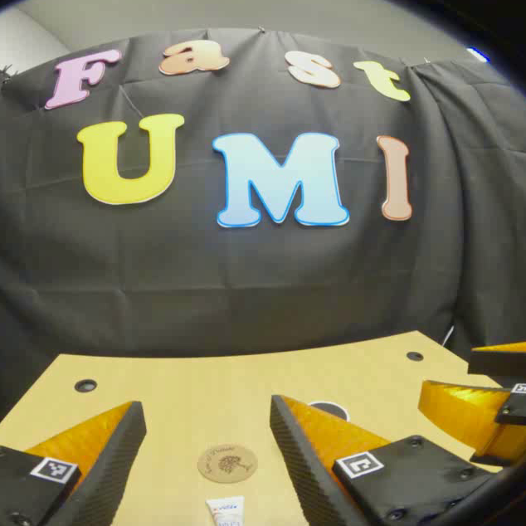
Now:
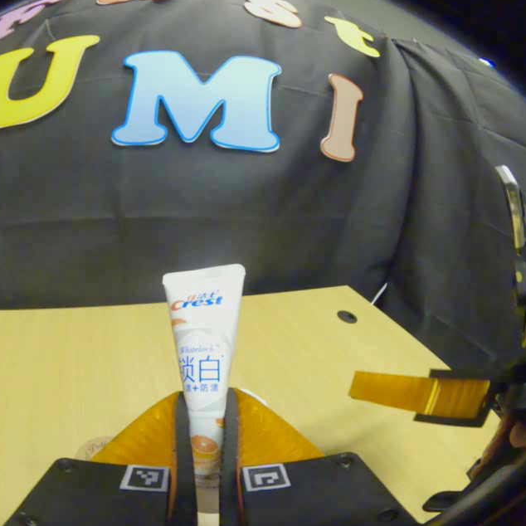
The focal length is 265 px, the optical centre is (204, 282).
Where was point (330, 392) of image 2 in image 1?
[399, 414]
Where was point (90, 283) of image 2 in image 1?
[204, 339]
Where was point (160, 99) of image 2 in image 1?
[250, 183]
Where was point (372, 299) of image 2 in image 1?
[442, 341]
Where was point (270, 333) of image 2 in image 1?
[353, 374]
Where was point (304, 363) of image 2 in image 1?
[379, 395]
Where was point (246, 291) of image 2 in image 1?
[333, 342]
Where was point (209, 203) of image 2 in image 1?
[300, 272]
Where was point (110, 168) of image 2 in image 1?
[219, 247]
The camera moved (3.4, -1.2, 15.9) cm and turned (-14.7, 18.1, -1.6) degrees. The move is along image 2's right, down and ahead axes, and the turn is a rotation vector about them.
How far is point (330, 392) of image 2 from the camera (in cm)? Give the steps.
Same point in image 1: (399, 414)
Lens distortion: too large to triangulate
Depth by eye ~ 38.1 cm
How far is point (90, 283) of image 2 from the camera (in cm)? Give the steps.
Same point in image 1: (204, 339)
Lens distortion: too large to triangulate
Depth by eye ~ 62.7 cm
